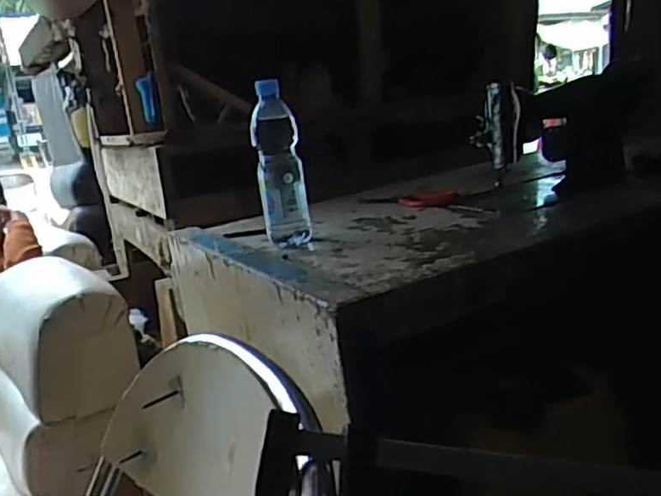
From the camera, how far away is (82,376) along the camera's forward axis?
1.328 meters

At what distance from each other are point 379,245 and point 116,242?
48.35 inches

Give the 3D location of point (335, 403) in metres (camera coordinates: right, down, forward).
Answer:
(0.006, 0.162, 0.651)

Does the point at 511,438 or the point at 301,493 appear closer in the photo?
the point at 301,493

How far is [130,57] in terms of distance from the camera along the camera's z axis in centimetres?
123.5

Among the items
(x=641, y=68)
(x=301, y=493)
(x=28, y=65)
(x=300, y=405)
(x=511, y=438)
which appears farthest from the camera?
(x=28, y=65)

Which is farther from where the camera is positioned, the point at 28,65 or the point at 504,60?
the point at 28,65

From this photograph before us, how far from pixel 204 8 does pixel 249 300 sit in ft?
2.479

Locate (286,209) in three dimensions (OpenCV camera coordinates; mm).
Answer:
(-64, -56, 905)

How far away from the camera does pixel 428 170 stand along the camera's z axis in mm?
1484

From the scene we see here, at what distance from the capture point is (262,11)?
1.338 m

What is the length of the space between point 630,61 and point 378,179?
1.990ft

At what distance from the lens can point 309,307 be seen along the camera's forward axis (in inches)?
25.69

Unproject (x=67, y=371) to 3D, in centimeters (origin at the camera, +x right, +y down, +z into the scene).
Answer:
(-54.6, 25.7, 130.9)

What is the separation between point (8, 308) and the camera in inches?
57.20

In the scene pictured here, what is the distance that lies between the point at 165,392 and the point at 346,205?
2.100ft

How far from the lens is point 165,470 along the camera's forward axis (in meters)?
0.537

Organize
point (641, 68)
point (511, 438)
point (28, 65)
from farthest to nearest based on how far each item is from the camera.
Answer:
point (28, 65)
point (641, 68)
point (511, 438)

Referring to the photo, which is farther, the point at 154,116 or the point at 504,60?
the point at 504,60

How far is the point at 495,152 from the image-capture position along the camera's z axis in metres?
1.000

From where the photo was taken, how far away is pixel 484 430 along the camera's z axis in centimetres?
83.2

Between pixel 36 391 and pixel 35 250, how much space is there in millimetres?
572

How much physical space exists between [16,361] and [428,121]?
41.60 inches
